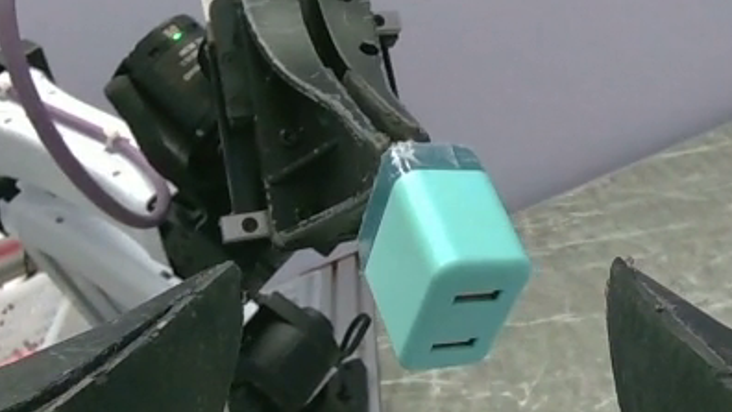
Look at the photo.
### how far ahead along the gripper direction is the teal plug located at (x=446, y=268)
Approx. 7 millimetres.

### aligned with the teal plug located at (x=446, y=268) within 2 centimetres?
Yes.

